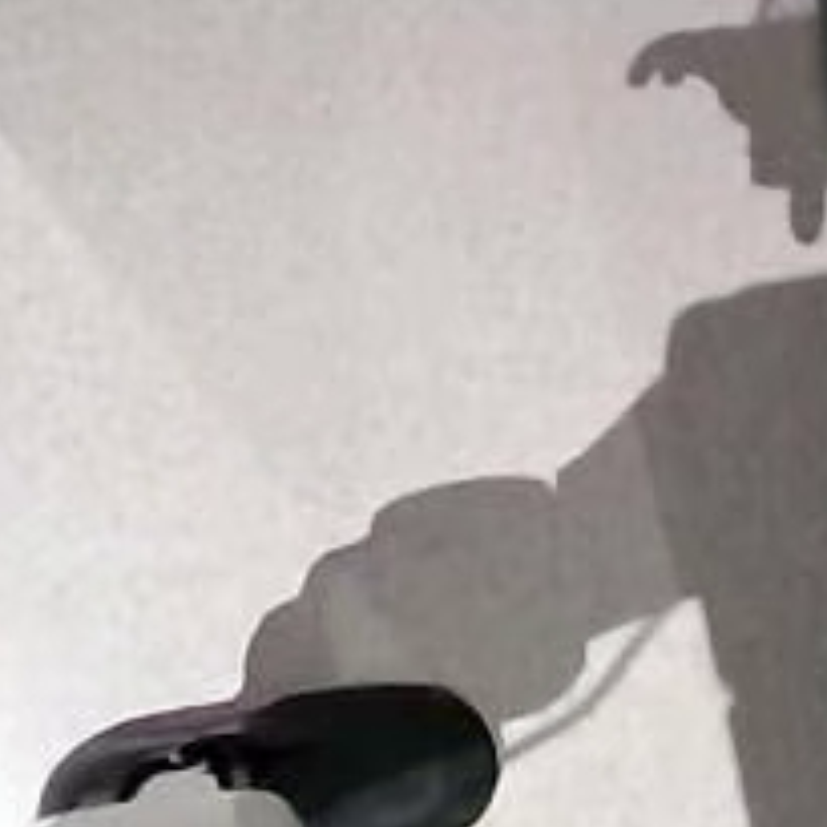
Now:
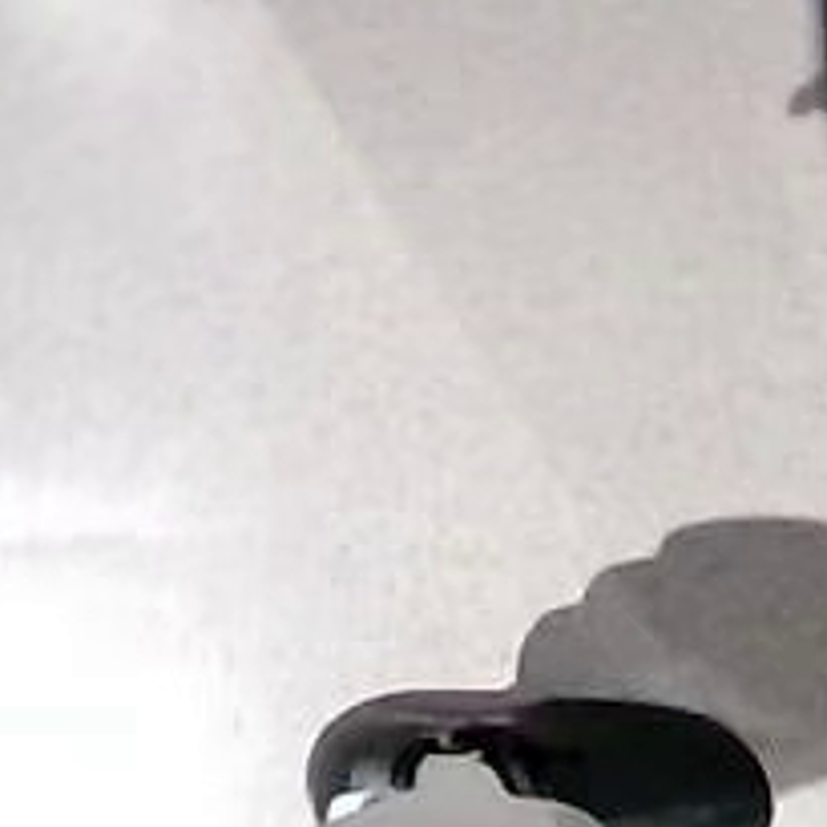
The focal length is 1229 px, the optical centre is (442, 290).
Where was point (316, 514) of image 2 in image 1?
[30, 557]
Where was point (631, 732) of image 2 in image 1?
[364, 720]
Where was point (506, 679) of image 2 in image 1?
[235, 688]
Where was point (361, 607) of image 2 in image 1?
[86, 643]
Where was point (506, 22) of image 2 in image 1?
[181, 41]
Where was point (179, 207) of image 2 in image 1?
out of view
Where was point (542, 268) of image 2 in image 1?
[241, 281]
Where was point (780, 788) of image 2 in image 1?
[506, 747]
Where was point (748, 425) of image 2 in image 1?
[453, 408]
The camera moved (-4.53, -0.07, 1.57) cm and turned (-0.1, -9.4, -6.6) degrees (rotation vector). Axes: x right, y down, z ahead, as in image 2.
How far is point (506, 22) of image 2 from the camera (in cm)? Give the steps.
Match in image 1: (181, 41)
Lens distortion: small
Without the rotation = (181, 41) rotated by (0.1, 9.4, 6.6) degrees = (416, 27)
Parallax in x = 416 - 506 = -90 px
Pixels from centre = 416 - 442 = -26 px
Depth = (focal length × move right - pixels from centre × move ahead) / parallax = (1229 × (-4.53) - (-26) × 1.57) / (-90) = (-5567.37 - (-40.82)) / (-90) = -5526.55 / (-90) = 61.4 cm
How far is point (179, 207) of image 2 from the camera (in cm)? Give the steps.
Match in image 1: out of view, so can't triangulate
Depth by eye ≈ 59.3 cm
